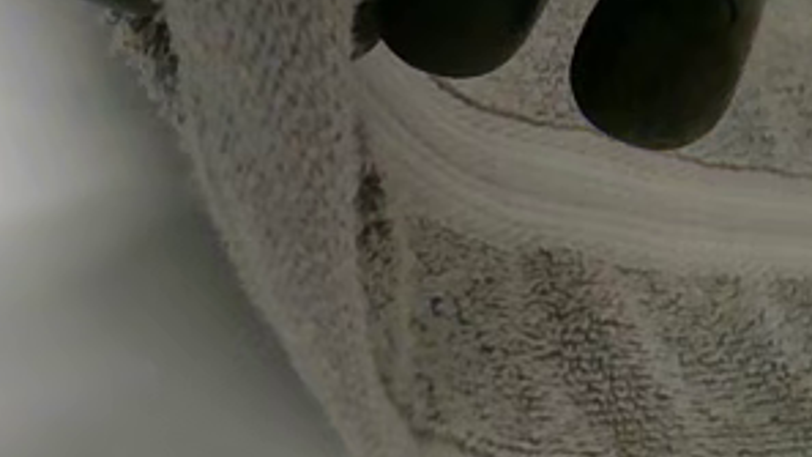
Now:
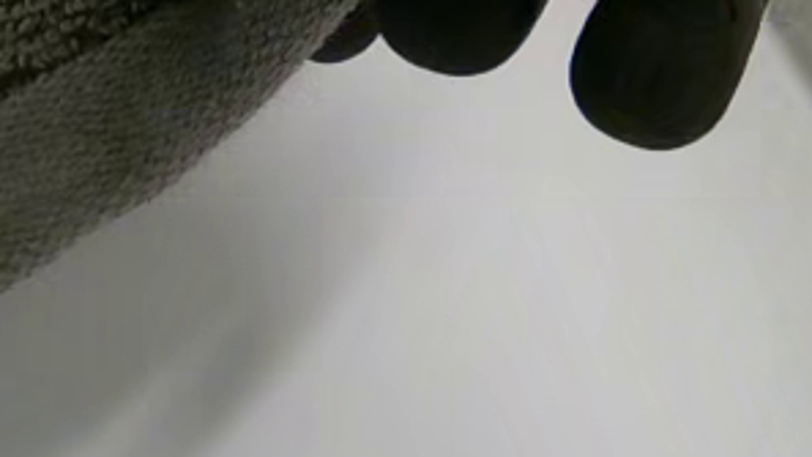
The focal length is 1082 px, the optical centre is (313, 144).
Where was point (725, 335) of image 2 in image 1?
out of view
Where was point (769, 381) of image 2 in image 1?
out of view
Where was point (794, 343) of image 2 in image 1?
out of view
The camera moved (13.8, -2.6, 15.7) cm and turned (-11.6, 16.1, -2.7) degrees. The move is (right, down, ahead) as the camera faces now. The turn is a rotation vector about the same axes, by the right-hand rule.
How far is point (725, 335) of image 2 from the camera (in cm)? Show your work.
Match in image 1: out of view, so can't triangulate
Estimated depth ≈ 39.7 cm
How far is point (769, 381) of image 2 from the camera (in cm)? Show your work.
Match in image 1: out of view, so can't triangulate
Estimated depth ≈ 40.4 cm
